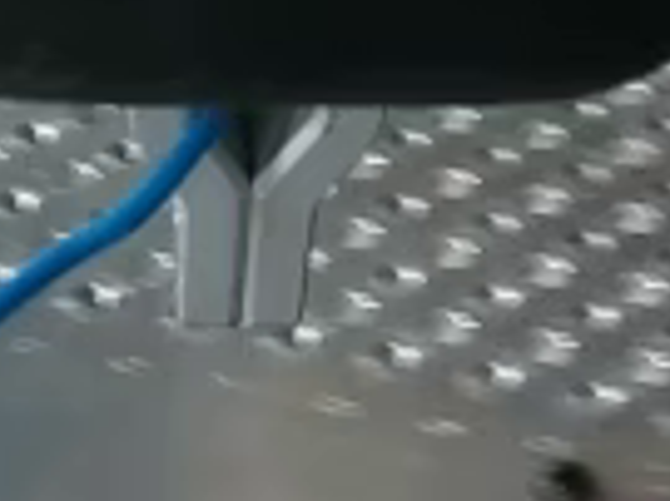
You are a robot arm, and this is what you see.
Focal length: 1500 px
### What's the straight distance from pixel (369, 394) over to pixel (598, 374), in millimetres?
roughly 48 millimetres

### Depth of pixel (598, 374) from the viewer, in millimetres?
Depth: 311 millimetres.

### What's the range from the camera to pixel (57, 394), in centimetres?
It's 27.8 centimetres away.

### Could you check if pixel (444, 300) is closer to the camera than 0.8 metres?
Yes

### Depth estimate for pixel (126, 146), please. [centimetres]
It's roughly 32.2 centimetres from the lens.

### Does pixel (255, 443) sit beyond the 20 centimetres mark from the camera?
Yes

